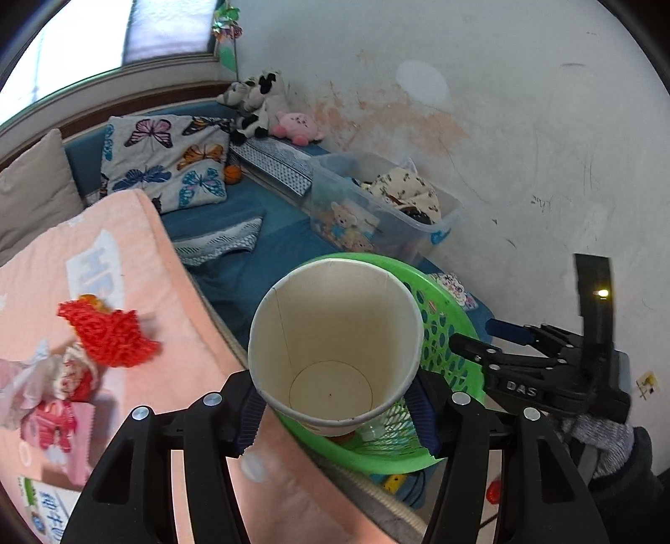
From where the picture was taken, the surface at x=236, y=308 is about 0.601m away.
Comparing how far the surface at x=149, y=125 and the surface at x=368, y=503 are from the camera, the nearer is the surface at x=368, y=503.
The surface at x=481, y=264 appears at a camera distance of 0.778m.
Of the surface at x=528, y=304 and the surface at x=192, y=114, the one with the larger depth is the surface at x=192, y=114.
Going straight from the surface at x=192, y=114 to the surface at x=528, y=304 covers 1.561m.
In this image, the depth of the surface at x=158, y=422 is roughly 0.062m.
